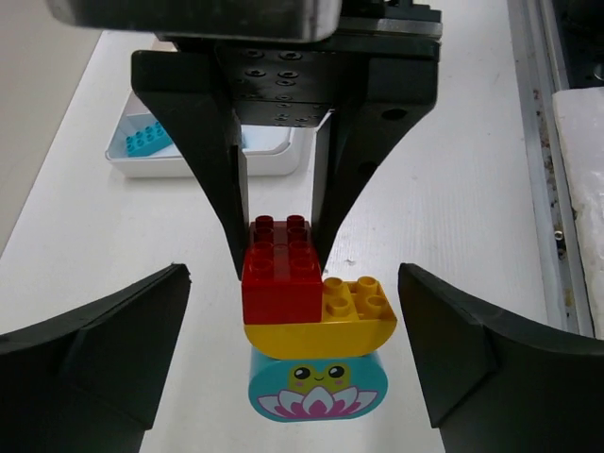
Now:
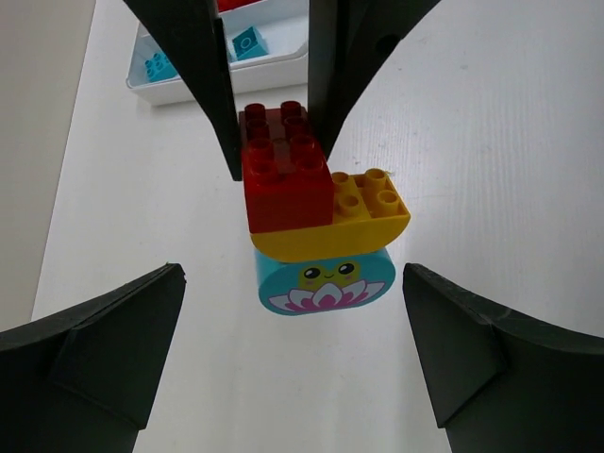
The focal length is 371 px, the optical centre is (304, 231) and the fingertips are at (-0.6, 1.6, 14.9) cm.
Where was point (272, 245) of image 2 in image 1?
[263, 338]
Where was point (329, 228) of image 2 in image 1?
[319, 326]
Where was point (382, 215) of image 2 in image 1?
[370, 317]
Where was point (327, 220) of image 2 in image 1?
[316, 318]
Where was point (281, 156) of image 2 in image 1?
[281, 258]
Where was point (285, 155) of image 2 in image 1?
[284, 257]
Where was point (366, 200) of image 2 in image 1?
[356, 303]
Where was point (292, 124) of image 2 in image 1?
[293, 232]
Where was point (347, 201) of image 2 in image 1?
[337, 302]
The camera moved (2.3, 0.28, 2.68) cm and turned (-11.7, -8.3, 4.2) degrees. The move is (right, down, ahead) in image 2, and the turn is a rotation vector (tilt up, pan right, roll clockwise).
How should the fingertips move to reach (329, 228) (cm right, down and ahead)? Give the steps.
In image 1: (319, 326)
Lens distortion: small
Without the rotation = (319, 326) rotated by (11.7, 8.3, -4.2) degrees = (377, 246)
Shift in x = 377 - 329 = 48 px
Pixels from centre = 377 - 304 = 73 px
Depth = (focal length * move right - pixels from centre * move ahead) / shift = (371 * 2.3 - 73 * 2.68) / 48 = (853.3 - 195.64) / 48 = 657.66 / 48 = 13.7 cm
Right of the camera = (x - centre x) * depth / focal length = (329 - 304) * 13.7 / 371 = 0.9 cm
Down from the camera = (y - centre y) * depth / focal length = (228 - 231) * 13.7 / 371 = -0.1 cm
From the fingertips = (right, down, depth) - fingertips = (0.9, -0.1, 13.7) - (-0.6, 1.6, 14.9) = (1.5, -1.7, -1.2) cm
Between the fingers? no
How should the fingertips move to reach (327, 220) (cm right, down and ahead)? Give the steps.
In image 1: (316, 318)
Lens distortion: small
Without the rotation = (316, 318) rotated by (11.7, 8.3, -4.2) degrees = (373, 238)
Shift in x = 373 - 327 = 46 px
Pixels from centre = 373 - 304 = 69 px
Depth = (focal length * move right - pixels from centre * move ahead) / shift = (371 * 2.3 - 69 * 2.68) / 46 = (853.3 - 184.92) / 46 = 668.38 / 46 = 14.5 cm
Right of the camera = (x - centre x) * depth / focal length = (327 - 304) * 14.5 / 371 = 0.9 cm
Down from the camera = (y - centre y) * depth / focal length = (220 - 231) * 14.5 / 371 = -0.4 cm
From the fingertips = (right, down, depth) - fingertips = (0.9, -0.4, 14.5) - (-0.6, 1.6, 14.9) = (1.5, -2.0, -0.4) cm
Between the fingers? maybe
